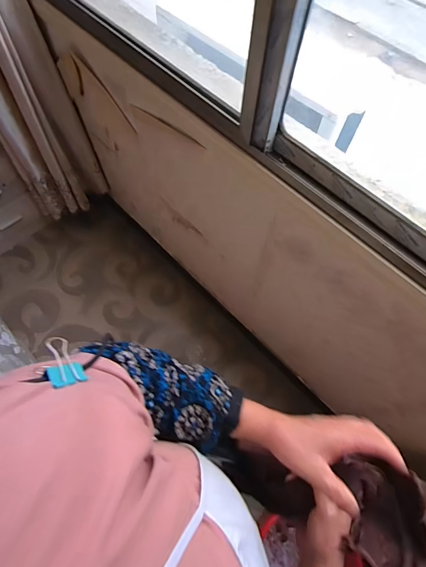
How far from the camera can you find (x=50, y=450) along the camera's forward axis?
0.161 metres

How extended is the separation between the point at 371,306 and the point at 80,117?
119.9 cm

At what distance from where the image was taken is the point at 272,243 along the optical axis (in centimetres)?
82.1

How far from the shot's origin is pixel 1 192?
4.468ft

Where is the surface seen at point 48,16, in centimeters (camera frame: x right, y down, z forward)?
(-46.1, -74.8, 93.0)

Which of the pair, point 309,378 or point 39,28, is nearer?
point 39,28

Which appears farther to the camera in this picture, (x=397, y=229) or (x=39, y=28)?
(x=39, y=28)

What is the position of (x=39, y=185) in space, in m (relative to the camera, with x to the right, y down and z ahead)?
(-0.724, -0.410, 1.385)

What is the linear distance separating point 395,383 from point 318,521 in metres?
0.544

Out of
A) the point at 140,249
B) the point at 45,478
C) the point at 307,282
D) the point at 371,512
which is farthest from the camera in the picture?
the point at 140,249

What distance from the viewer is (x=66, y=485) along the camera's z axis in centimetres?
15.5

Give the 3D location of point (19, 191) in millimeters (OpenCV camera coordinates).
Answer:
(-818, -391, 1409)

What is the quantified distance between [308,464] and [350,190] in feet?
1.506

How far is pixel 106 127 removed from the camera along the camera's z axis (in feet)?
3.740

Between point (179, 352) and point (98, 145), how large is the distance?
90.4cm

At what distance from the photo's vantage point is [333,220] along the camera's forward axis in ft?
2.141

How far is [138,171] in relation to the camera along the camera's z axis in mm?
1178

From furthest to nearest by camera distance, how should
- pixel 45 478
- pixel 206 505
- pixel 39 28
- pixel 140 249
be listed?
pixel 140 249 > pixel 39 28 > pixel 206 505 > pixel 45 478

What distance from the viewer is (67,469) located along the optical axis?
160mm

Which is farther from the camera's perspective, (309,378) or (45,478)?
(309,378)

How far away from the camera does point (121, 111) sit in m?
0.996

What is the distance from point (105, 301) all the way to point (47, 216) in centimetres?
48.4

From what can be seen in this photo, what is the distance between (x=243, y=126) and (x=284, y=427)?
20.87 inches
